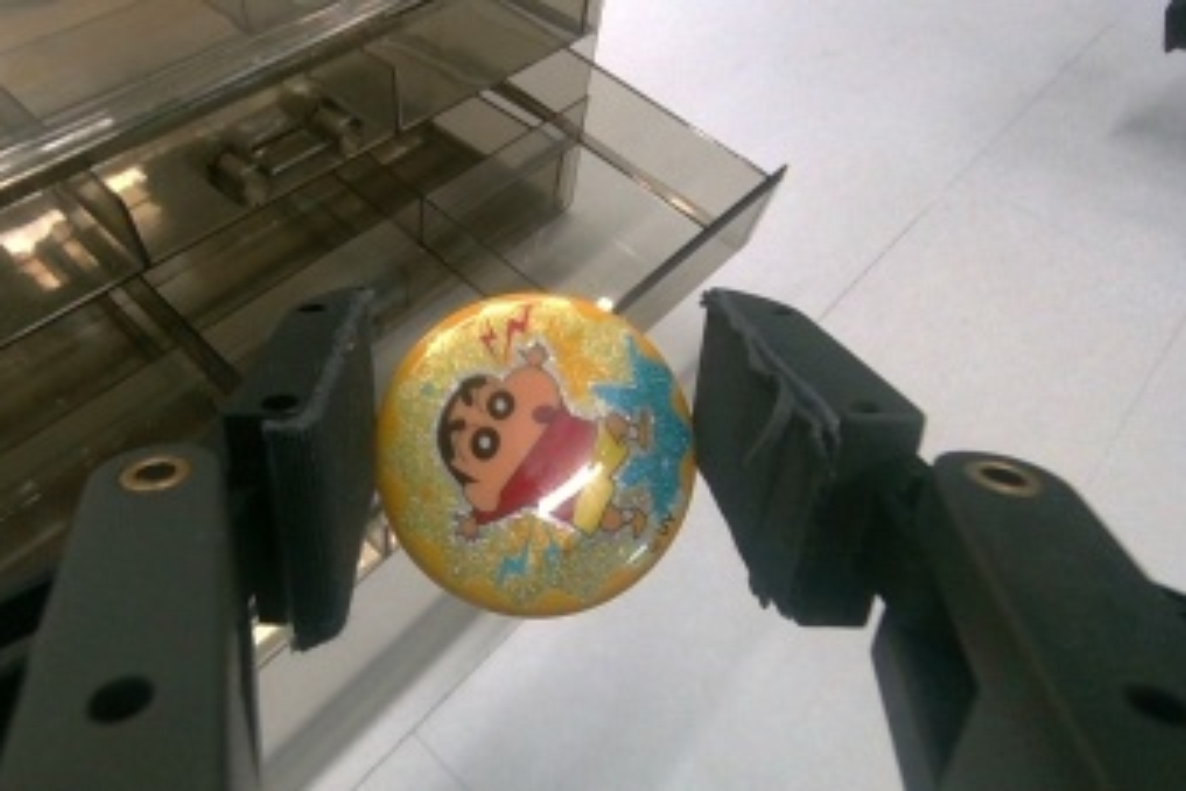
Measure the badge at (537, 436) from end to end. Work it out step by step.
True size ≈ 4.3 cm
Edge pixels: (537, 295), (537, 614)
Size in pixels = 614 - 295 = 319 px
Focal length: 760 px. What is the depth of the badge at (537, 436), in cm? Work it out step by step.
Distance from the camera = focal length × true size / size in pixels = 760 × 4.3 / 319 = 10.2 cm
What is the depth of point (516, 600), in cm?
10.1
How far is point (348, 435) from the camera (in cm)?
9.1
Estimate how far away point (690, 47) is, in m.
0.366
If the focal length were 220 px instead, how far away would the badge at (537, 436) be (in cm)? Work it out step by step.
Distance from the camera = focal length × true size / size in pixels = 220 × 4.3 / 319 = 3.0 cm
